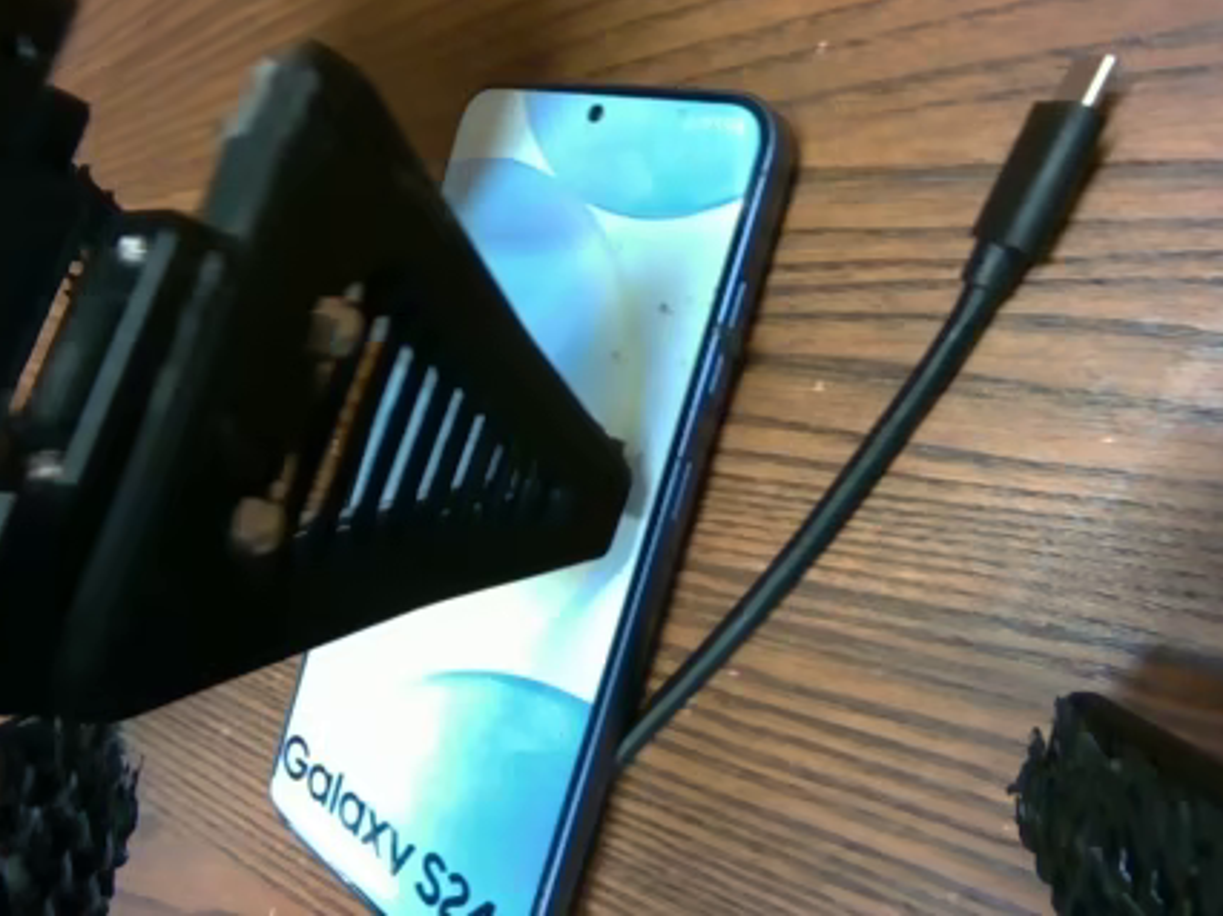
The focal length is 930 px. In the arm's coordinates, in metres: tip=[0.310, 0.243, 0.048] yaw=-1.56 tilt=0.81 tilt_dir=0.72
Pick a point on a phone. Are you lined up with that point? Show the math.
Phone: pixel (615, 182)
Where the gripper would land if lowered straight down: (808, 675)
Offset right in the image ≈ -0.029 m
Offset up in the image ≈ 0.081 m
Image right, in the arm's axes = (cos(yaw), sin(yaw)) = (cos(-1.56), sin(-1.56)) = (0.011, -1.000)
Image up, in the arm's axes = (-sin(yaw), cos(yaw)) = (1.000, 0.011)
Move = offset right * image right + offset up * image up = -0.029 * (0.011, -1.000) + 0.081 * (1.000, 0.011) = (0.081, 0.030) m
New position = tip + move = (0.310, 0.243) + (0.081, 0.030) = (0.391, 0.273) m
Distance to move = sqrt(0.081^2 + 0.030^2) = 0.086 m
Lined up (within 0.02 m)? 0.086 >= 0.02, so no
